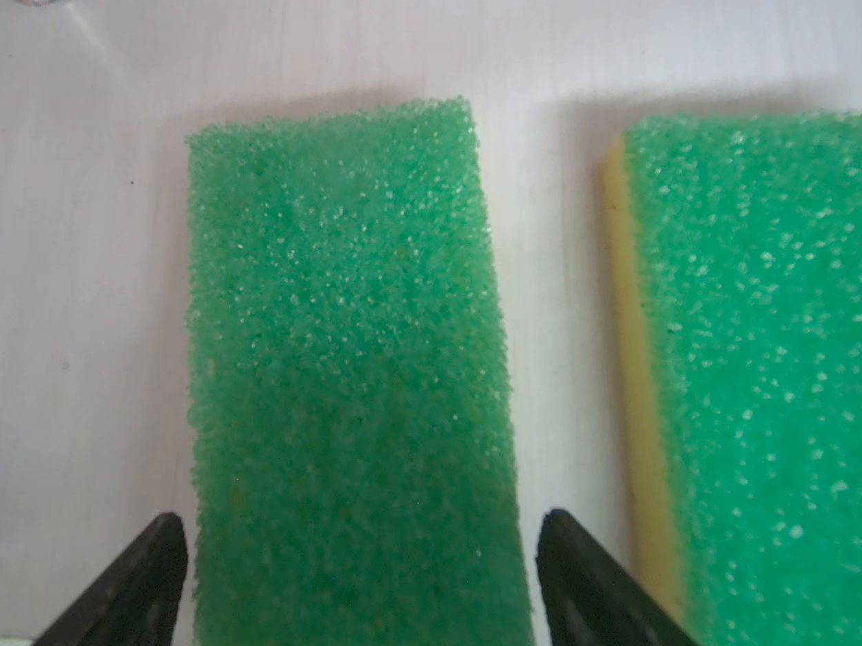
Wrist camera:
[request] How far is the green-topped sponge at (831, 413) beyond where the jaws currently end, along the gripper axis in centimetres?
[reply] 0.8
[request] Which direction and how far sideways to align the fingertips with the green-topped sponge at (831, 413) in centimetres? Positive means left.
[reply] -9.2
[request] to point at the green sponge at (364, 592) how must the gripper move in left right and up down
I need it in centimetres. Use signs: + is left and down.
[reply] -0.1, 0.6
